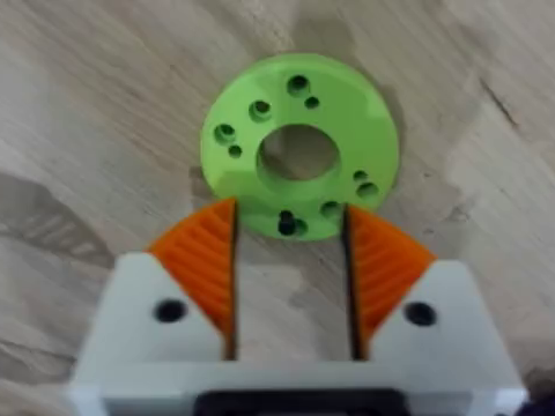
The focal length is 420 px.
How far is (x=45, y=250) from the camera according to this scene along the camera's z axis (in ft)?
0.82

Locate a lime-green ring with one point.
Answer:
(298,143)

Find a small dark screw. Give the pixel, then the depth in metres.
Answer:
[283, 223], 0.211 metres

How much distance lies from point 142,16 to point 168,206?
0.307 feet

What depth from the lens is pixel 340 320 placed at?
0.26 m

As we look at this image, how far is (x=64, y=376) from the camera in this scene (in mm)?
312

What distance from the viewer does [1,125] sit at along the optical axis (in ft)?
0.69

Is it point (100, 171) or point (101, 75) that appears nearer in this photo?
point (101, 75)

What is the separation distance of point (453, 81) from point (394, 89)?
0.03 meters

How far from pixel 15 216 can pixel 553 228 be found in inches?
11.37

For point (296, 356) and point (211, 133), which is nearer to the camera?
point (211, 133)

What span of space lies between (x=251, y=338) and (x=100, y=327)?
0.15 meters

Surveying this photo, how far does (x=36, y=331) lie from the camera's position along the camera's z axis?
0.944 feet

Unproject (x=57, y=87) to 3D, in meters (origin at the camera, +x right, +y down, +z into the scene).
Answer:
(-0.102, -0.056, 0.196)

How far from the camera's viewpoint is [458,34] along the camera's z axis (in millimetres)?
171

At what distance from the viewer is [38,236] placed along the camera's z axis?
0.24 m

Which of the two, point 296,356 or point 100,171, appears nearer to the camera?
point 100,171

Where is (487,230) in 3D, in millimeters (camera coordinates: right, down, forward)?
(110, 12, 220)

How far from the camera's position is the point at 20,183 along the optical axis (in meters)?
0.23
